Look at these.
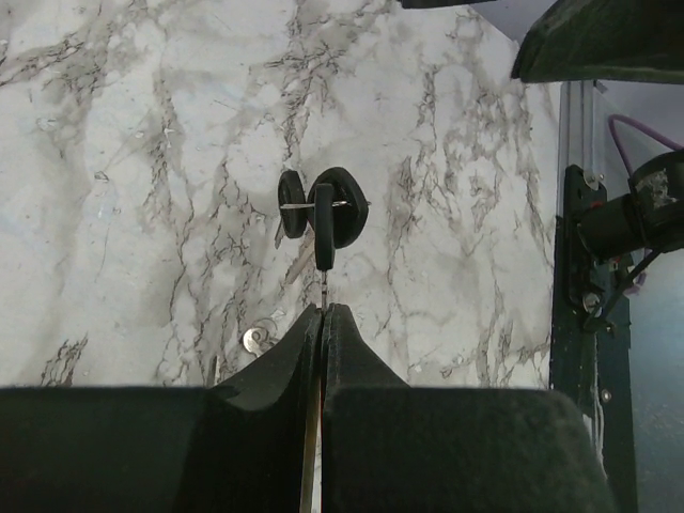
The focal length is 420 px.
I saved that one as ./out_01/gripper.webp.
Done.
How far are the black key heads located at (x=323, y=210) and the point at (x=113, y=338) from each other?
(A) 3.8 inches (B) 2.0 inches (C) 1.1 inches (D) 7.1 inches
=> D
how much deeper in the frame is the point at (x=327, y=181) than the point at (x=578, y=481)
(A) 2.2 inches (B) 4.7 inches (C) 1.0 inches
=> B
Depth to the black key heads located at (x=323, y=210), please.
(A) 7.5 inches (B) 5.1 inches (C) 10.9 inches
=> B
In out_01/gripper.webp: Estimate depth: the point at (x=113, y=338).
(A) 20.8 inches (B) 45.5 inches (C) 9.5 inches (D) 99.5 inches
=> C
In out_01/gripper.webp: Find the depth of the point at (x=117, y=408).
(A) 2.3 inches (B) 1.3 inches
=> B
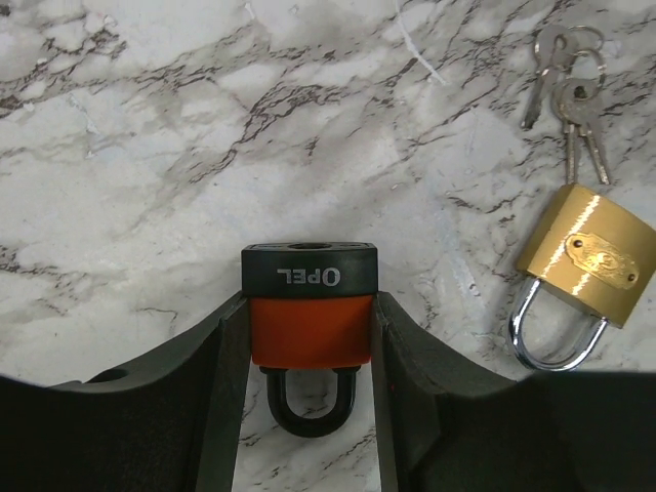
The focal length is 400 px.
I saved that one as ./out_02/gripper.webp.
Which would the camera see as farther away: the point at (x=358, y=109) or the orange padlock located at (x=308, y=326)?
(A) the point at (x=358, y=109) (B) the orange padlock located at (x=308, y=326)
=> A
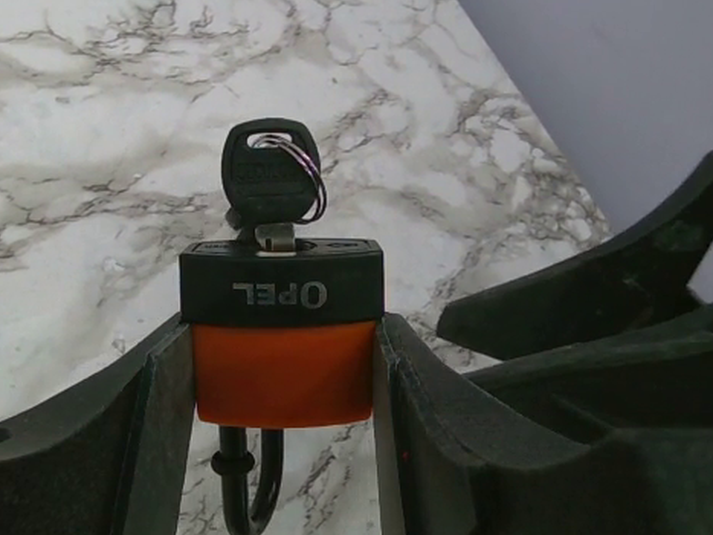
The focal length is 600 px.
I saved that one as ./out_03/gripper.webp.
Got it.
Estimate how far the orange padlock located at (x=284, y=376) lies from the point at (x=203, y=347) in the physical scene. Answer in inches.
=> 0.8 inches
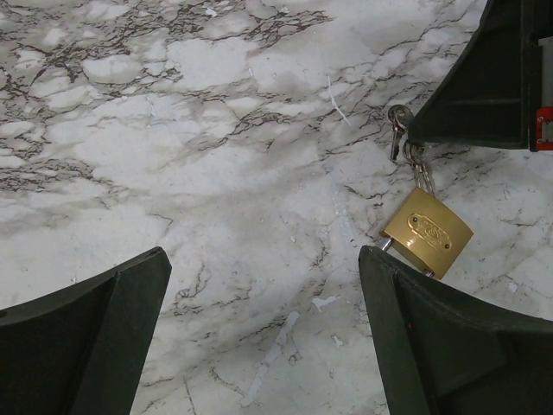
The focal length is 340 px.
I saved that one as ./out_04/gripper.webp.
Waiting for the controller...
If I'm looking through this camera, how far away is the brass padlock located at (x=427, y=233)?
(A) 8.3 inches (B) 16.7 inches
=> A
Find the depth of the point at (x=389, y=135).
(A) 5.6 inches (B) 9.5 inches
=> B
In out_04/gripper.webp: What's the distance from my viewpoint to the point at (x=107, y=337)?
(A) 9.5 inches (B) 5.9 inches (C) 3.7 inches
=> C
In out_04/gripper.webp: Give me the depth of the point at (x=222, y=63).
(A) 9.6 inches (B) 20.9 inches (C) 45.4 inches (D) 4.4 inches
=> A
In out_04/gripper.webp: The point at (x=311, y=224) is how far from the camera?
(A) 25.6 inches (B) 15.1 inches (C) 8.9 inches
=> C
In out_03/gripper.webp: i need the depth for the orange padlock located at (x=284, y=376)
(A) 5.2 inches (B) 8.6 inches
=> A
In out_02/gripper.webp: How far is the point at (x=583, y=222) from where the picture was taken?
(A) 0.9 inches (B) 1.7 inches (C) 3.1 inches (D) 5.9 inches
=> D
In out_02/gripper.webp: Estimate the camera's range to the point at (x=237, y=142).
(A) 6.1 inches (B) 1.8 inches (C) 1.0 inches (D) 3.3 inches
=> A
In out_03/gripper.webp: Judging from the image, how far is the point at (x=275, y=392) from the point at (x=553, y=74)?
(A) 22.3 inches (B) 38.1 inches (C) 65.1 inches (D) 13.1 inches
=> A
